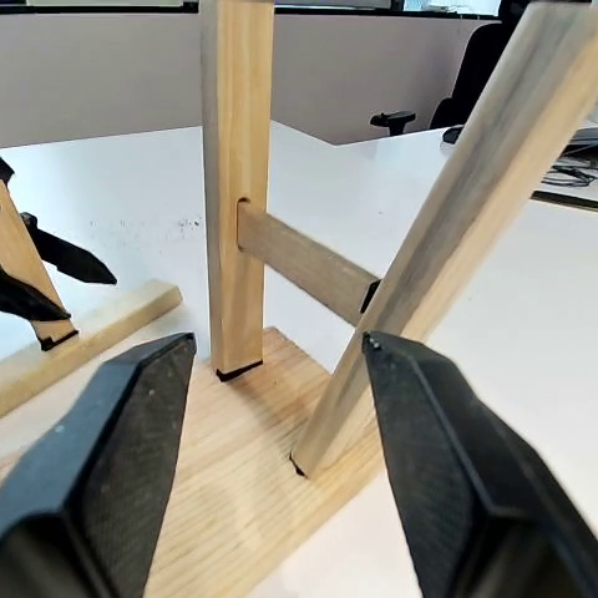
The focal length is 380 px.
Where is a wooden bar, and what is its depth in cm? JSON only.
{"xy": [322, 273], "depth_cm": 18.0}
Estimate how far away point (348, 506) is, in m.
0.21
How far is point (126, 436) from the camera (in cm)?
6.4
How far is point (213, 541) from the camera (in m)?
0.19
